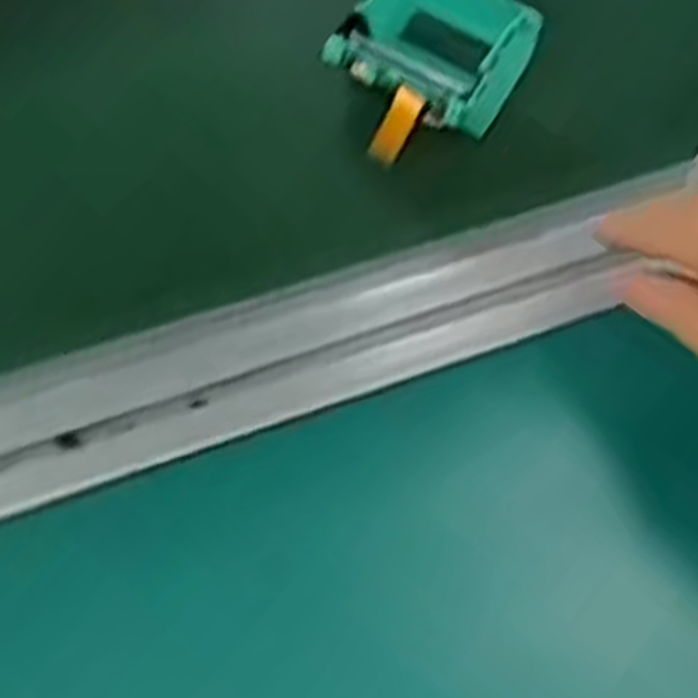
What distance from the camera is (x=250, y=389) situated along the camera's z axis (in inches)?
18.51

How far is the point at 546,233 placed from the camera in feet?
1.592

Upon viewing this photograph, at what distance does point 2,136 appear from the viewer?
28.50 inches

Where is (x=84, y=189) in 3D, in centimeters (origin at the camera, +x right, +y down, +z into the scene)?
(-16.3, -9.8, 73.6)

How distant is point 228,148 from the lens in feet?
2.337

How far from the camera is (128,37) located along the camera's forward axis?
0.694 metres

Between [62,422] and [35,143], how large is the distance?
0.314m

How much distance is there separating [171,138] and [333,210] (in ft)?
0.354

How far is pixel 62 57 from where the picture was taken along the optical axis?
704mm

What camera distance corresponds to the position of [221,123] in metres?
0.705

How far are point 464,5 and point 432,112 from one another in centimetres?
5.5

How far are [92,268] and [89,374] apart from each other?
29.5 cm

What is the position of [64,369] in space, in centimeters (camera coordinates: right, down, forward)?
(-11.1, 0.8, 46.7)

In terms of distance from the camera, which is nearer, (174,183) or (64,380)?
(64,380)

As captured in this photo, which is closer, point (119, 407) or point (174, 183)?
point (119, 407)

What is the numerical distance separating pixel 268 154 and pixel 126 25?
11.0cm

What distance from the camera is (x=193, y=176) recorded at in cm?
72.5

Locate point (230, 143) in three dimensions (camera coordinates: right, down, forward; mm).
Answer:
(-71, -124, 710)

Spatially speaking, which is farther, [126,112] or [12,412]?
[126,112]

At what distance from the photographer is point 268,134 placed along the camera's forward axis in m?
0.701

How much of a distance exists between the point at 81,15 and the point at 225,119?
101 mm
